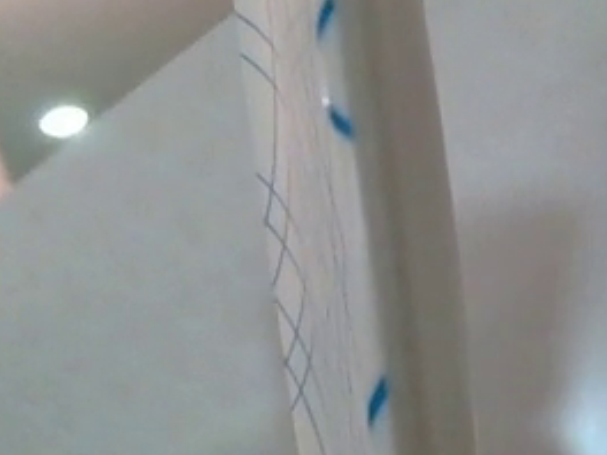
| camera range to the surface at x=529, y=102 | 472 mm |
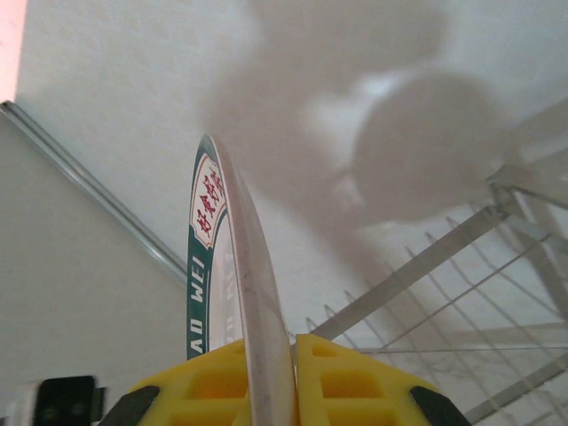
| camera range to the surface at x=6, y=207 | 707 mm |
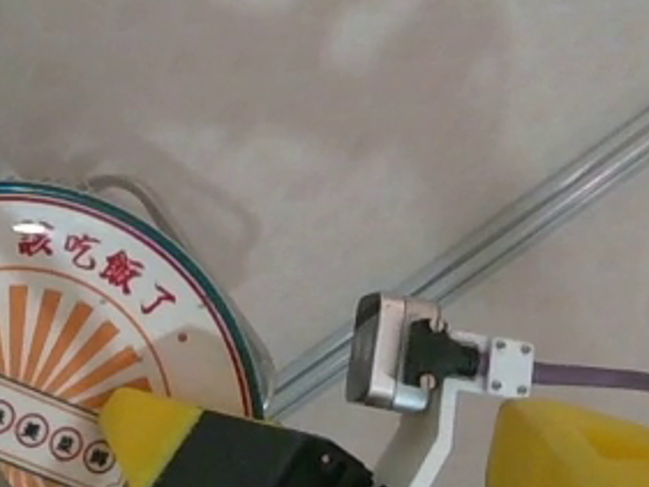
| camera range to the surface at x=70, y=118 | 611 mm |
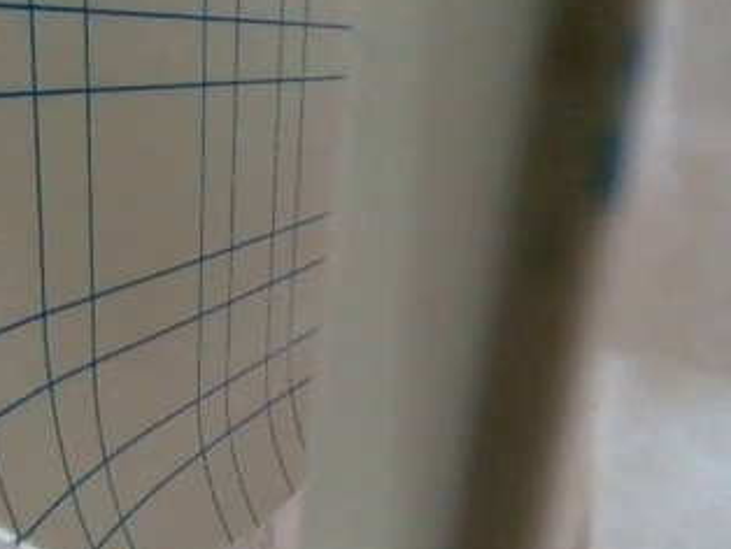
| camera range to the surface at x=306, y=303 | 242 mm |
